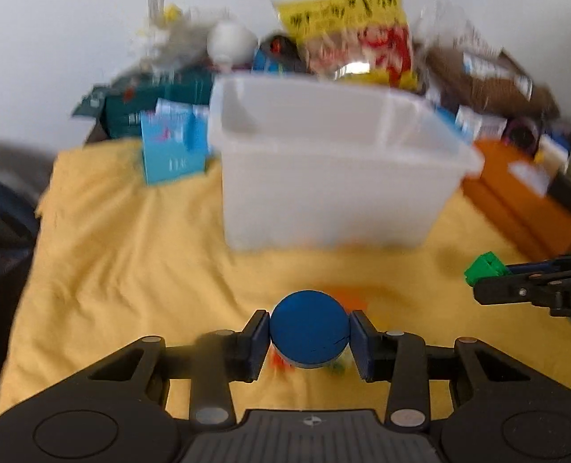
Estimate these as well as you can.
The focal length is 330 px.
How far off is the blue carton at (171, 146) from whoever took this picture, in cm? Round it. 38 centimetres
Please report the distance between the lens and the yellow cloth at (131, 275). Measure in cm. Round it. 29 centimetres
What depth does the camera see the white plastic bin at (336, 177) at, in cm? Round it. 29 centimetres
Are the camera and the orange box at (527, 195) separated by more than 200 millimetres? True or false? True
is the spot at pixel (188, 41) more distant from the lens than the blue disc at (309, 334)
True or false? True
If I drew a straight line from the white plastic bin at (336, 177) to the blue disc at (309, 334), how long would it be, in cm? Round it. 18 centimetres
